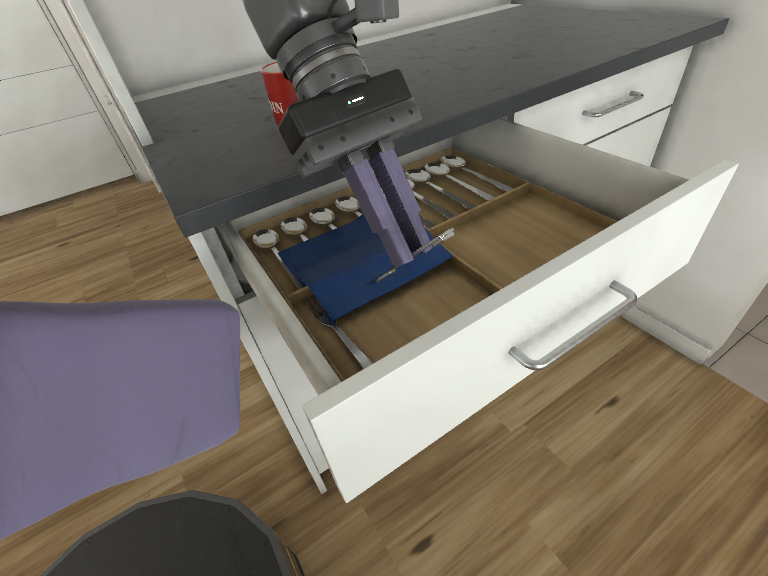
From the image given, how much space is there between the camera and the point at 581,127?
2.856 ft

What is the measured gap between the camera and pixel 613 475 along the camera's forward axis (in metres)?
1.06

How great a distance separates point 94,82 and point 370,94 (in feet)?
9.36

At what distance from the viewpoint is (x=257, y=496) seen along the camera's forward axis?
1114mm

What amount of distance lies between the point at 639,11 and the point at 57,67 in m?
2.92

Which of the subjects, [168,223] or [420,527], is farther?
[168,223]

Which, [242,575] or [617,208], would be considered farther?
[242,575]

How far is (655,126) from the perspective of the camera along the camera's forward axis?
1039mm

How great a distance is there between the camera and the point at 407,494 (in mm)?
1077

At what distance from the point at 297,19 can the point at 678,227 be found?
1.568 feet

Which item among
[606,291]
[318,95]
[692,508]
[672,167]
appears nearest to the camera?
[318,95]

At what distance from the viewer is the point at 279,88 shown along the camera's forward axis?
54.1 centimetres

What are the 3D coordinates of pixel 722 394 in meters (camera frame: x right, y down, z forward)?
(1.013, 0.319, 1.196)

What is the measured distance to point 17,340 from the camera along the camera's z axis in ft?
0.14

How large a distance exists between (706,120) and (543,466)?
982 mm

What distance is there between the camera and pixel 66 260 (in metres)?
2.13

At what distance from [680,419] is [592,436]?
263mm

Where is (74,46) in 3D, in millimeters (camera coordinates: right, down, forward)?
(-1735, -1354, 2241)

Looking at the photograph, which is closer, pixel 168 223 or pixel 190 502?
pixel 190 502

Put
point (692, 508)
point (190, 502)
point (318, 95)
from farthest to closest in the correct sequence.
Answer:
1. point (692, 508)
2. point (190, 502)
3. point (318, 95)

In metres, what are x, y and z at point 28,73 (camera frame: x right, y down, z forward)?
(-2.023, -1.221, 2.275)

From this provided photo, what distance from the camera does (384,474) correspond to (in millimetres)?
398

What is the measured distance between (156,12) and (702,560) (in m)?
1.70
